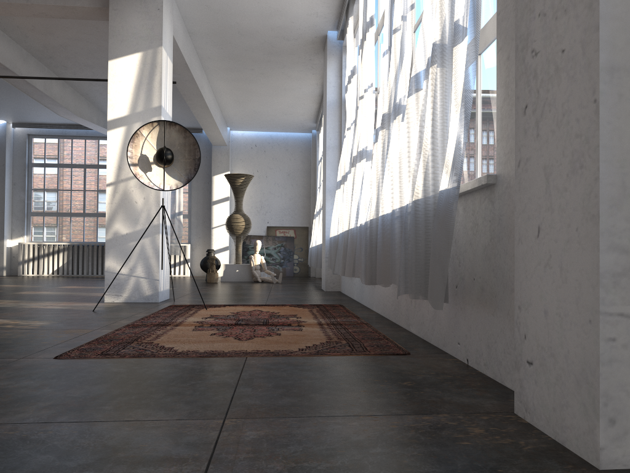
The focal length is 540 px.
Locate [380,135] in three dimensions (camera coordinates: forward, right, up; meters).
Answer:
(4.09, 0.32, 0.85)

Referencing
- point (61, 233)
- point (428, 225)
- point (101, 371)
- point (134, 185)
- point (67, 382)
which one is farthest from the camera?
point (61, 233)

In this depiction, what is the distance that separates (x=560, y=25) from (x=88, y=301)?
5889 millimetres

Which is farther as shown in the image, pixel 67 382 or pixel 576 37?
pixel 67 382

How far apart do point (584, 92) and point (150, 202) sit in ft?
17.8

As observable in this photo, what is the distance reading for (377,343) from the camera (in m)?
3.21

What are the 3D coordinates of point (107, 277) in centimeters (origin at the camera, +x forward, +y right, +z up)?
(603, -255, -32)

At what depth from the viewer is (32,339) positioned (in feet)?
10.9

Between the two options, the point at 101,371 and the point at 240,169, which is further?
the point at 240,169

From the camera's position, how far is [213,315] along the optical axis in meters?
4.74

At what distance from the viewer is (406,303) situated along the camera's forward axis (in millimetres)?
3900

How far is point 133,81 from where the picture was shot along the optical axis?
6099mm

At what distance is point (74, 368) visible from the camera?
245cm

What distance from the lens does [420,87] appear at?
126 inches

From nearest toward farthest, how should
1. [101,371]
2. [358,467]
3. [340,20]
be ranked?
[358,467], [101,371], [340,20]

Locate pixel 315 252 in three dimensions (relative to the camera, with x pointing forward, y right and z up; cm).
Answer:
(1103, -45, -9)

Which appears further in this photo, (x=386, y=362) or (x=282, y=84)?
(x=282, y=84)

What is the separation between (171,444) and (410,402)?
83cm

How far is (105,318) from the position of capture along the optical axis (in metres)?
4.44

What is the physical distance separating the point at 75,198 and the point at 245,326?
12496 millimetres

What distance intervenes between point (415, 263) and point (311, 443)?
4.40 ft

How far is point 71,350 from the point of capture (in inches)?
114

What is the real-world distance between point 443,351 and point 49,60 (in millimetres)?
9584
